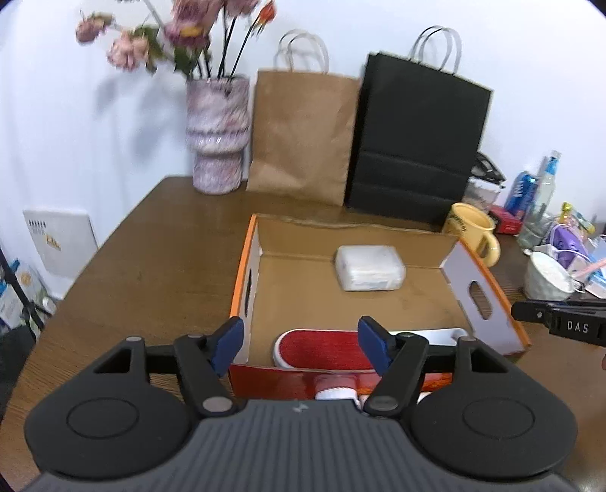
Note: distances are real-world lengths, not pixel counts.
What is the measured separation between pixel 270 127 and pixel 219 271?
1.060ft

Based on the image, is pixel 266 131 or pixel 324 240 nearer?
pixel 324 240

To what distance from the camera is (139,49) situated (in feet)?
0.999

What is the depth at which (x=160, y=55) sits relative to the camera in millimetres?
362

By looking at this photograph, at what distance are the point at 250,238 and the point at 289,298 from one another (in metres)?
0.093

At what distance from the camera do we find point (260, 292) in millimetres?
361

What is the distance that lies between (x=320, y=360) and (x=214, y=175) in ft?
1.423

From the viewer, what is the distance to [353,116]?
50.0 cm

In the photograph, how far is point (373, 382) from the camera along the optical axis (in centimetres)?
22.5

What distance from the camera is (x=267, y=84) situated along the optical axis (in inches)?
19.48

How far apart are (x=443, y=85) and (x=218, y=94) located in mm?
414

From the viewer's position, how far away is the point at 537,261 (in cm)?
40.9

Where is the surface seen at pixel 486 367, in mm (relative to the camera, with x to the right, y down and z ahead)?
(62, 39, 75)

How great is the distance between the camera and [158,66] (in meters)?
0.484

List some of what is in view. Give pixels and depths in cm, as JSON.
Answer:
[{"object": "cardboard box", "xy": [489, 288], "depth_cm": 32.7}, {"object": "brown paper bag", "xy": [303, 133], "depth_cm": 52.5}, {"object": "white plastic case", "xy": [370, 268], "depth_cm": 36.9}, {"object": "vase", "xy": [218, 136], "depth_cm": 48.0}, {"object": "brown tabletop", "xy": [152, 257], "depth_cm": 38.8}, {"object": "yellow mug", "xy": [474, 231], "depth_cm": 44.7}]

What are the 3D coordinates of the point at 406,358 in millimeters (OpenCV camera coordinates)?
(34, 34, 83)

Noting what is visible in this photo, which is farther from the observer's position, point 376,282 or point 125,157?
point 125,157

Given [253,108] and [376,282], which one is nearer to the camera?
[376,282]
